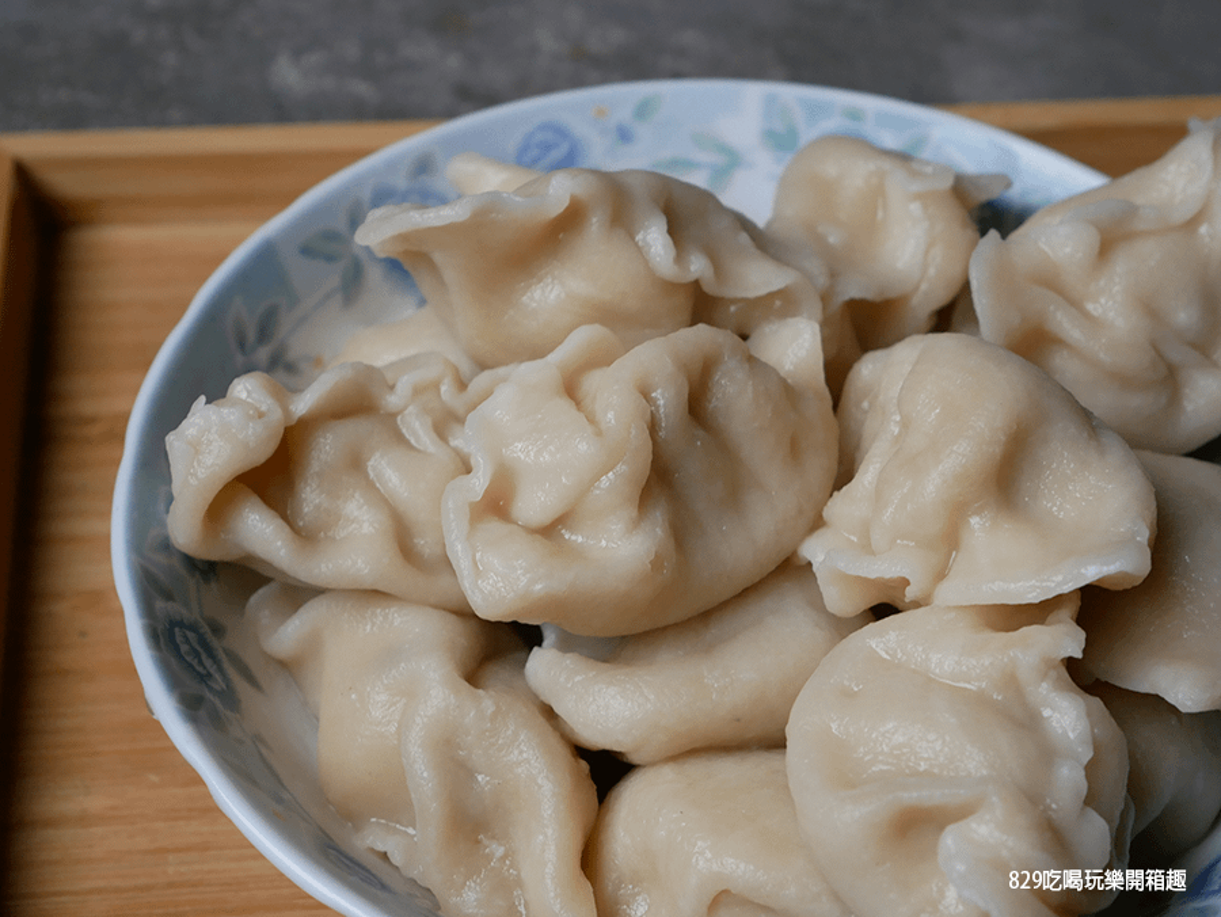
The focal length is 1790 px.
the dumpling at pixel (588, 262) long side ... 67 mm
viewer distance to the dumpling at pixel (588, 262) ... 262 mm
